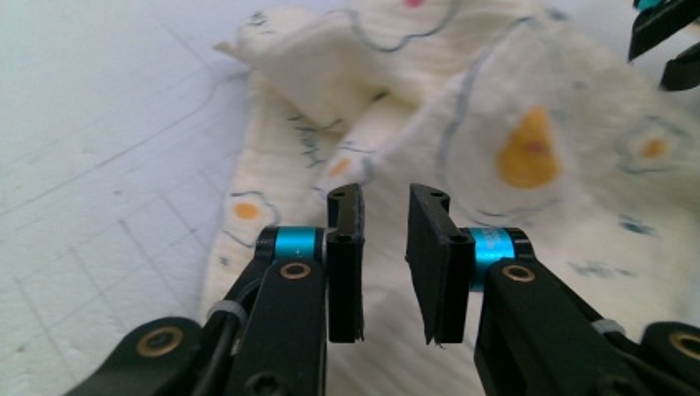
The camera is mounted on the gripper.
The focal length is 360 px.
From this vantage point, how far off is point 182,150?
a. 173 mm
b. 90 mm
a
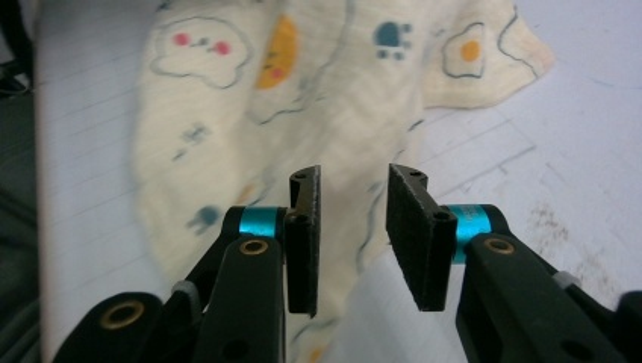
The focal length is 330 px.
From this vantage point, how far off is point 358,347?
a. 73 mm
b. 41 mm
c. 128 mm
c
